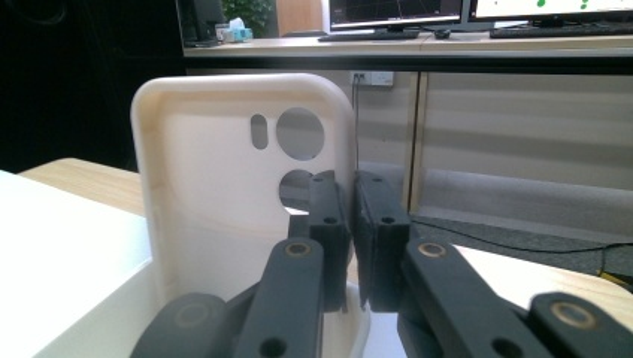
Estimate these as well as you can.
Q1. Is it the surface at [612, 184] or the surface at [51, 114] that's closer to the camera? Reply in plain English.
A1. The surface at [612, 184] is closer.

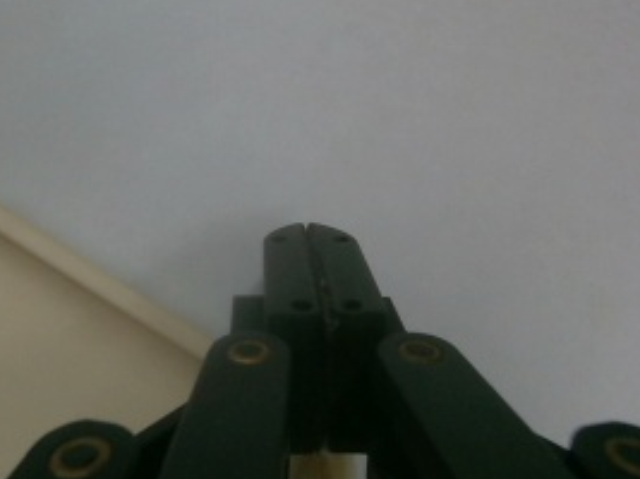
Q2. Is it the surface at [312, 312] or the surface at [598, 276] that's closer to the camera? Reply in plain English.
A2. The surface at [312, 312] is closer.

